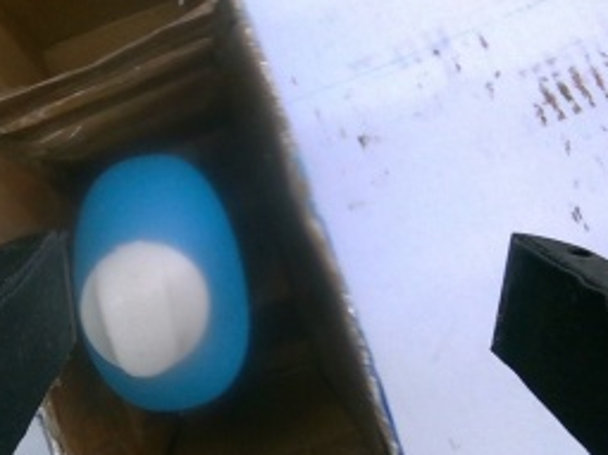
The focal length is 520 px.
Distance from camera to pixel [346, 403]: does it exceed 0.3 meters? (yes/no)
No.

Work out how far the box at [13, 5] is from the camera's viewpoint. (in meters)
0.252 meters.

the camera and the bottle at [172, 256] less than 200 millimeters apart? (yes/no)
Yes.

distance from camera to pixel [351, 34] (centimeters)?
33.9 centimeters.

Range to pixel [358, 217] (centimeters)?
33.4 centimeters.

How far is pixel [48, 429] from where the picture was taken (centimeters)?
15.1 centimeters.

